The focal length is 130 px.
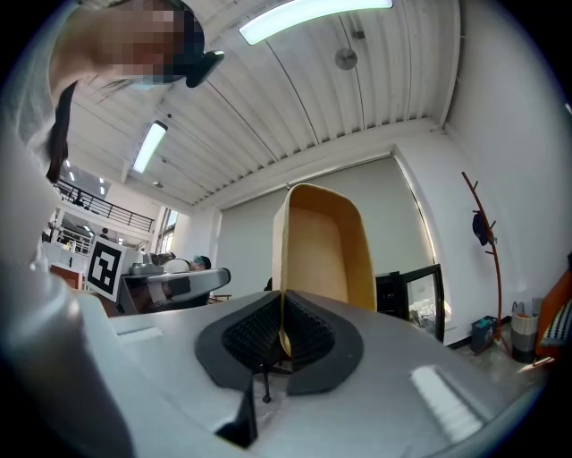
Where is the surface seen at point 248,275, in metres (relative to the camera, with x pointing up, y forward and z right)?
(-0.859, 2.256, -0.645)

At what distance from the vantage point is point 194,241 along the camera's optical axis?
315.8 cm

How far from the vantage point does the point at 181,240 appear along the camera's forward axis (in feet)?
11.82

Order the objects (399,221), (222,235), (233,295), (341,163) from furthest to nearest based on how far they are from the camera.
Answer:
(222,235) > (233,295) > (341,163) > (399,221)

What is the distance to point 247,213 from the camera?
9.020ft

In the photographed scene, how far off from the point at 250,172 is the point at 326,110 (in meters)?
1.74

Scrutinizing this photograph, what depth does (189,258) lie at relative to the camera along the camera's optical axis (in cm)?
299.8

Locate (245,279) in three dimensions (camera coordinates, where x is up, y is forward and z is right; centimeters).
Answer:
(-94.4, 225.1, -69.7)

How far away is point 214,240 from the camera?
2927 millimetres

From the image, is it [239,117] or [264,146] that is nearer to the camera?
[239,117]

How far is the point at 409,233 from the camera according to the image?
131.4cm

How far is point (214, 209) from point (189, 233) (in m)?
1.18

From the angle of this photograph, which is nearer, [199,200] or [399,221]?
[399,221]

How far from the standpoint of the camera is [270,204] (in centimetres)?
252.0

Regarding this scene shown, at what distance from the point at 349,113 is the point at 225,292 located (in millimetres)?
3637

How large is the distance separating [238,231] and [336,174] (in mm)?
2142

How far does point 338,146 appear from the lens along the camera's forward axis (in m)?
1.85

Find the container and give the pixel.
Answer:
(326,254)
